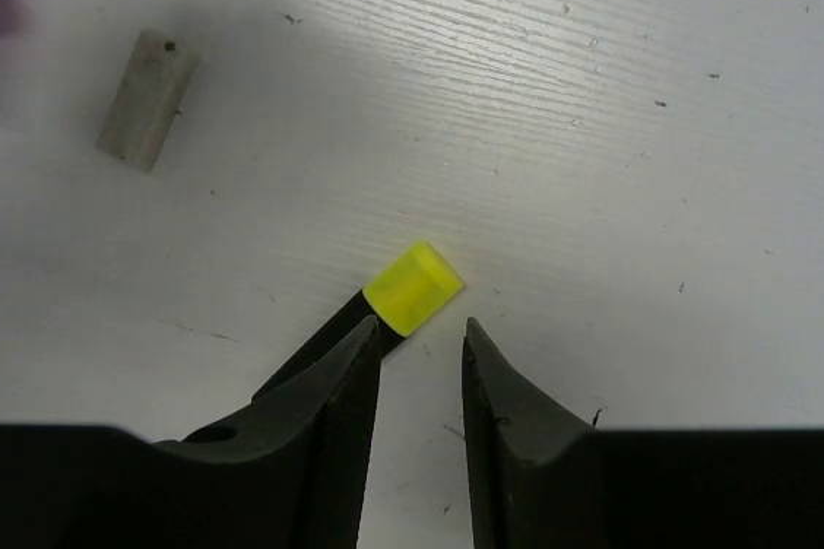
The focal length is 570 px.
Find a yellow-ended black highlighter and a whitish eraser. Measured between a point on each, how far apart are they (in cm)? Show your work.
Yellow-ended black highlighter: pixel (417, 286), depth ≈ 23.0 cm
Whitish eraser: pixel (159, 69), depth ≈ 22.5 cm
Difference across the image ≈ 13.4 cm
Depth difference = 23.0 − 22.5 = 0.5 cm
Distance = √(difference across the image² + depth difference²) = √(13.4² + 0.5²) = 13.4 cm
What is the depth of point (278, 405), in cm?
9.1
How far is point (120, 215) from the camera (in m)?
0.249
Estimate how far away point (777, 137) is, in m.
0.221
